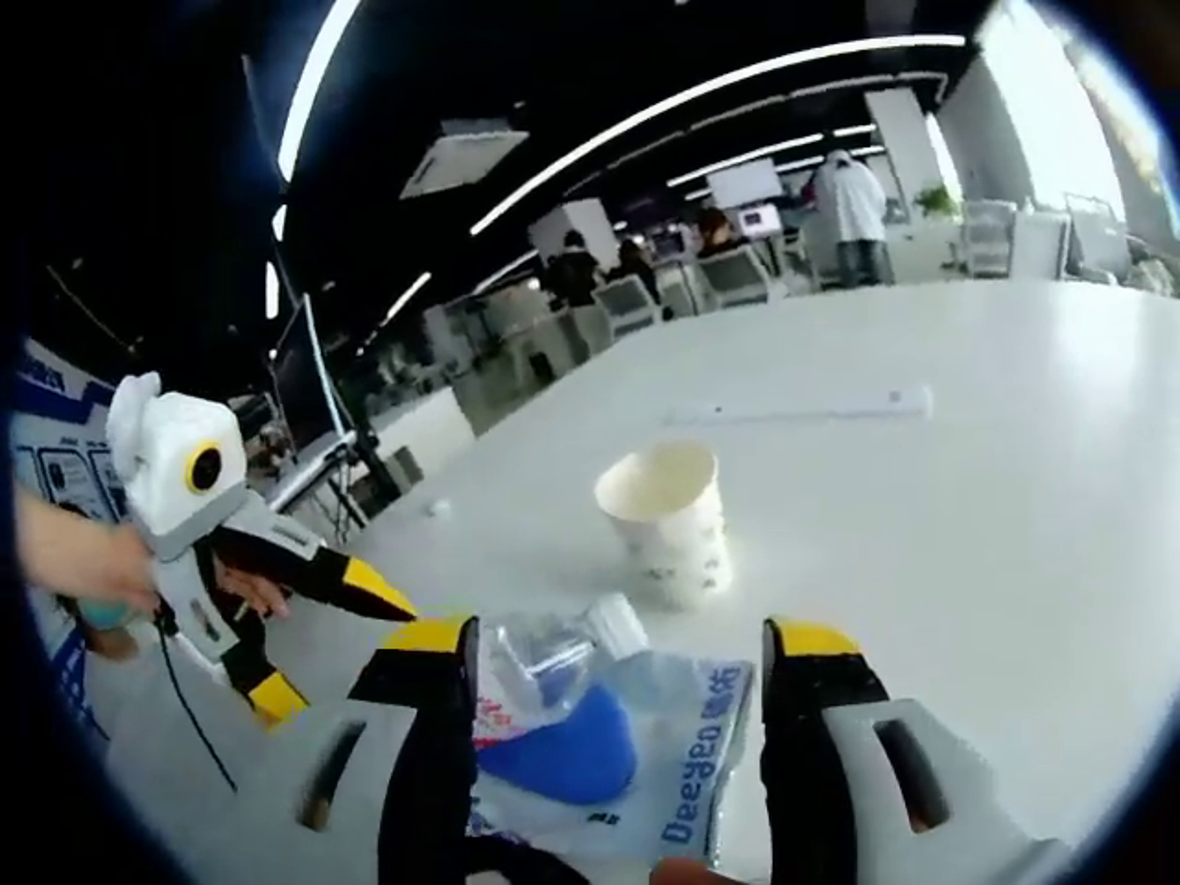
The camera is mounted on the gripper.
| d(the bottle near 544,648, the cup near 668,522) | 8.1 cm |
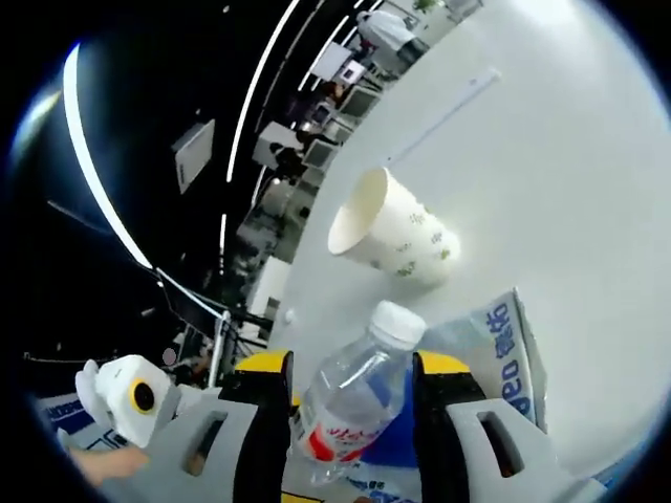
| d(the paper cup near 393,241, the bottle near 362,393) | 8.7 cm |
